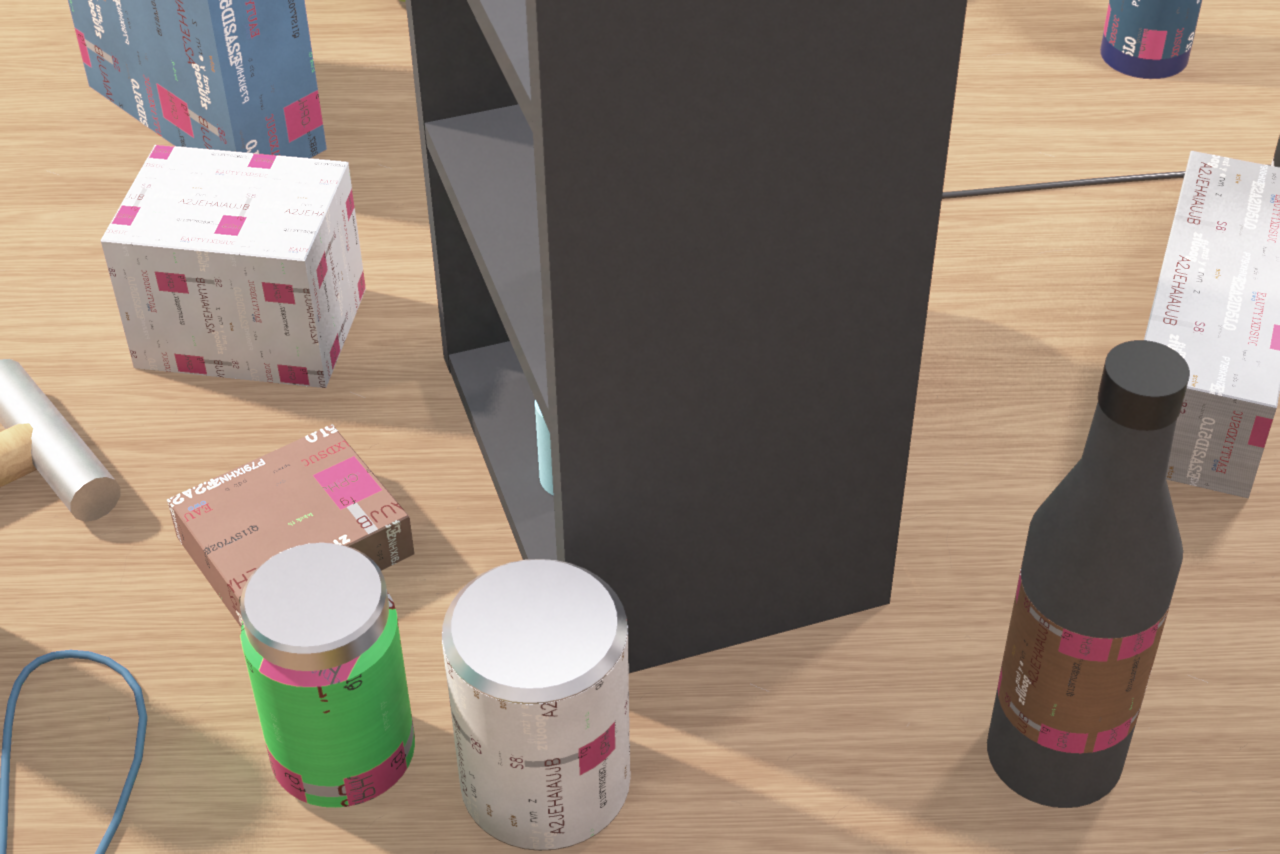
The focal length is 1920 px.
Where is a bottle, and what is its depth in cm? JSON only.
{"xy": [1093, 592], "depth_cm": 73.4}
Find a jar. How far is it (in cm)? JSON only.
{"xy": [327, 674], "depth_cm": 76.8}
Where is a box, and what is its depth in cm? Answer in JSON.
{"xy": [237, 265], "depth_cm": 97.0}
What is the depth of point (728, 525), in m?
0.836
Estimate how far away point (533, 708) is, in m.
0.744
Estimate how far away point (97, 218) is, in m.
1.129
